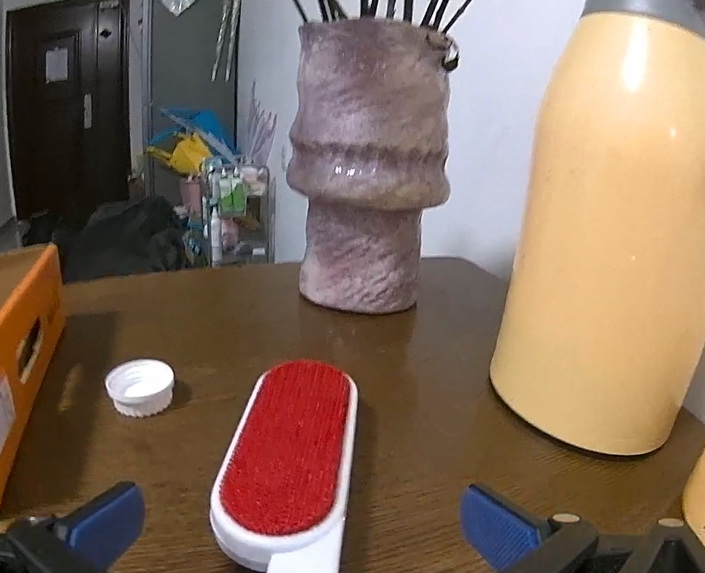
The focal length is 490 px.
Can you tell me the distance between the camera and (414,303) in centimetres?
43.9

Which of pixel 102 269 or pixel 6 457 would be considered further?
pixel 102 269

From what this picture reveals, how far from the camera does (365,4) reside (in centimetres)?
33.4

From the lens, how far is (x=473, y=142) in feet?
2.297

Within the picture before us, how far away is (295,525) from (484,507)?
0.262 ft

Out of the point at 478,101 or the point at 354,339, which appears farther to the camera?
the point at 478,101

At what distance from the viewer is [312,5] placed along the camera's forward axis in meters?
1.333

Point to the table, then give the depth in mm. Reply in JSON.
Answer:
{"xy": [434, 358], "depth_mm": 351}

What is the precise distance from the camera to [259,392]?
241 mm

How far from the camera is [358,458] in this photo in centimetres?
24.2

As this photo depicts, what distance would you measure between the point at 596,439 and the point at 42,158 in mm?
4785

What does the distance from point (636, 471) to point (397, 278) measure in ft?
0.793

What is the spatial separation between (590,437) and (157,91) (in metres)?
2.862

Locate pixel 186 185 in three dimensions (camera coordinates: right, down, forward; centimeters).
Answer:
(-86.1, -55.8, 244.6)

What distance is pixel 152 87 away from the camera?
249.5 cm

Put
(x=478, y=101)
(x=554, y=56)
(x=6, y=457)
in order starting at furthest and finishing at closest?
(x=478, y=101) → (x=554, y=56) → (x=6, y=457)

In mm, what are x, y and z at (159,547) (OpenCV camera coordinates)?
(-81, 108, 172)

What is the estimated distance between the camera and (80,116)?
379.3 cm
